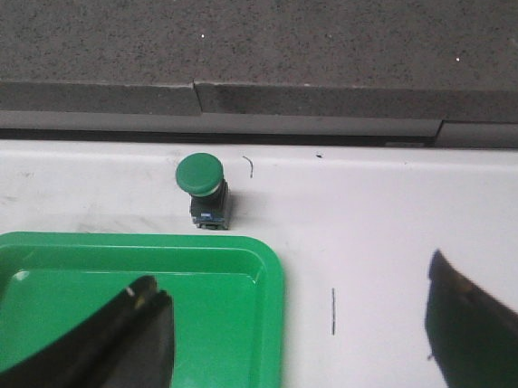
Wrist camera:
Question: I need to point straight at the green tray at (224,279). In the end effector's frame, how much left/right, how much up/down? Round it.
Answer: The sideways and vertical offset from the gripper's axis to the green tray at (224,279) is 2 in to the left and 6 in down.

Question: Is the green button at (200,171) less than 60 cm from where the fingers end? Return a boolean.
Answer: True

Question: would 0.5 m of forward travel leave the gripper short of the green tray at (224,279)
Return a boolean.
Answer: False

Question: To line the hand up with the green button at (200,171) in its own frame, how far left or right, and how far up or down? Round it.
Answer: Shift 3 in to the left and 2 in down.

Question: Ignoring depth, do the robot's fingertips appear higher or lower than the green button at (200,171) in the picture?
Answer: The robot's fingertips are lower in the picture.

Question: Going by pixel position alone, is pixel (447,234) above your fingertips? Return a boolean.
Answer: True.

